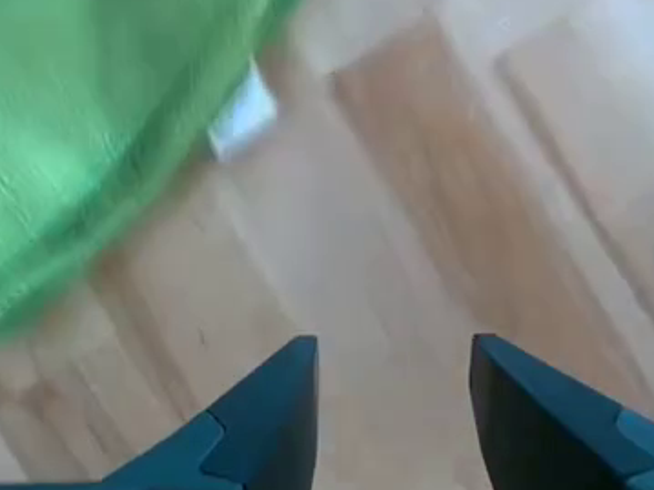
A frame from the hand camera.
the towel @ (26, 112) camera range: 18 centimeters.
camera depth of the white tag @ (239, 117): 18 centimeters.
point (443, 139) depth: 17 centimeters.
